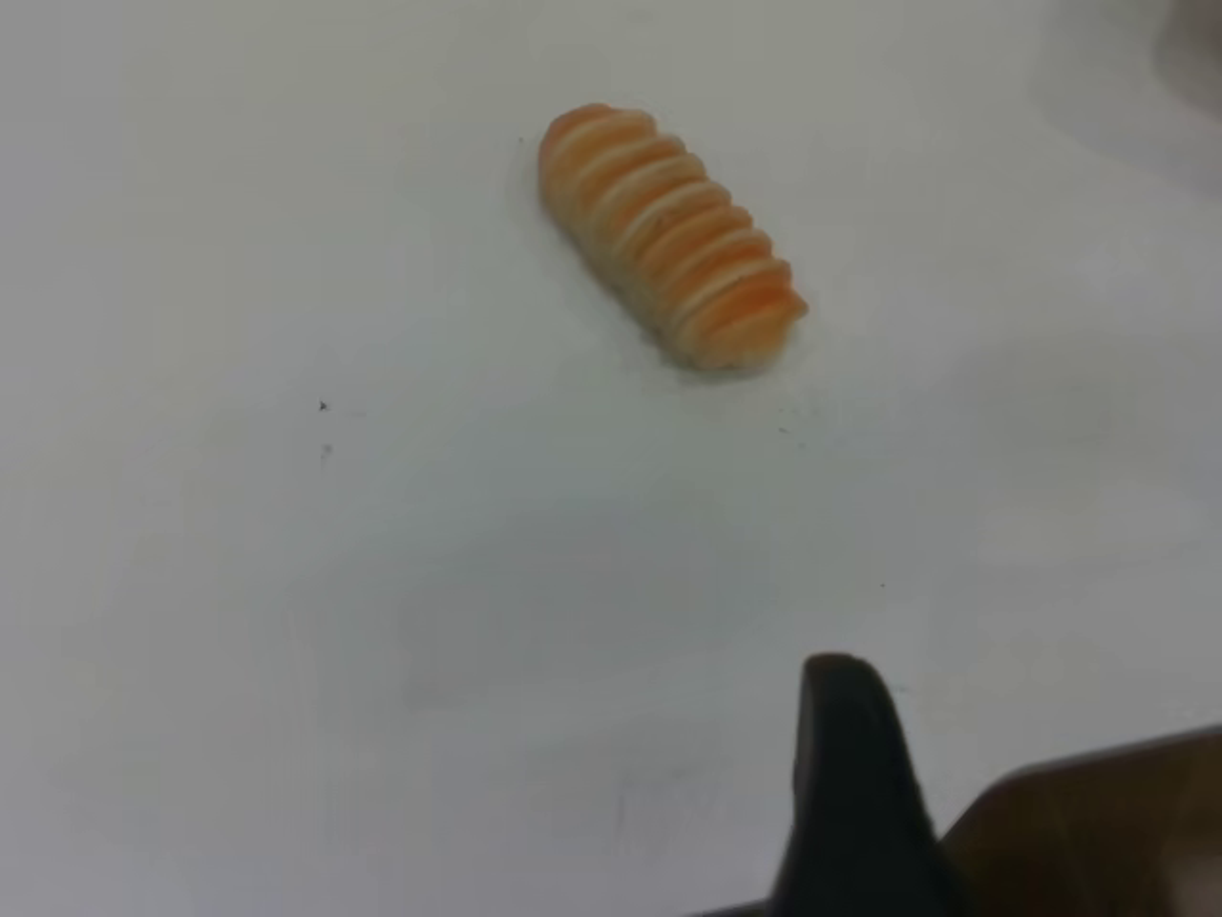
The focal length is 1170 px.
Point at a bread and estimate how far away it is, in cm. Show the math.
Location: (669, 232)
Edge pixels: (557, 118), (774, 357)
Size in pixels = √((774 − 557)² + (357 − 118)²) = 323 px
Real size ≈ 13.8 cm
Depth = focal length × real size ÷ size in pixels = 1170 × 13.8 ÷ 323 = 50.0 cm
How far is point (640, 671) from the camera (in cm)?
42.8
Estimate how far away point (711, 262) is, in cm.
45.8
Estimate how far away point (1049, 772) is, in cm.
40.6
